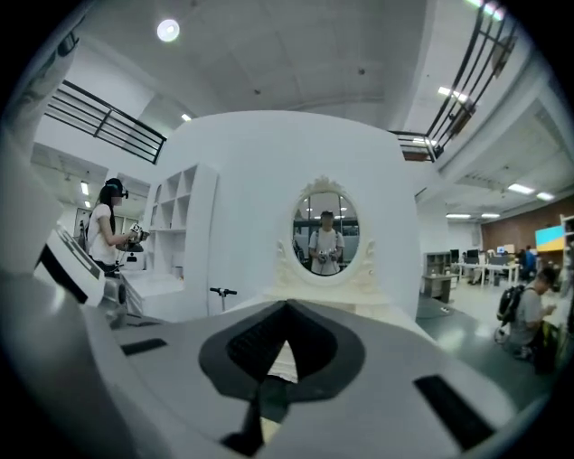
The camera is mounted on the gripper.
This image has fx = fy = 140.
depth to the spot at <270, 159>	112.3 centimeters
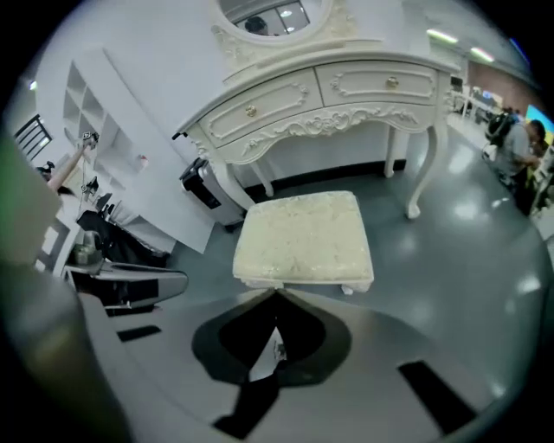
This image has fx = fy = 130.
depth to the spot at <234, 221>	90.8 centimeters
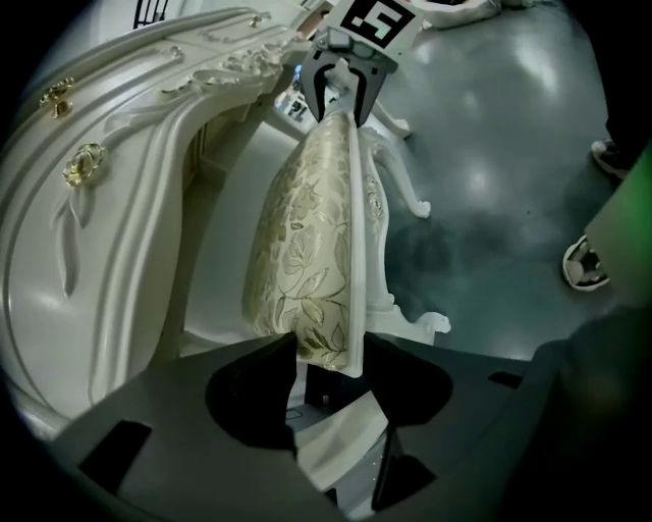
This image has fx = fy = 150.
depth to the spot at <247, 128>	41.9 centimeters
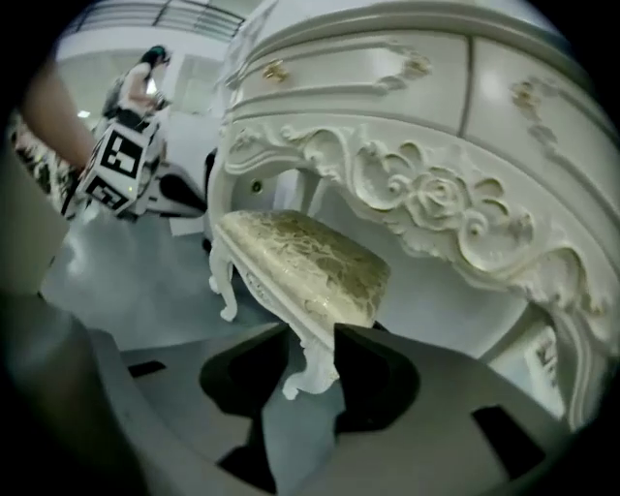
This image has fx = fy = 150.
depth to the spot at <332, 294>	17.2 centimeters
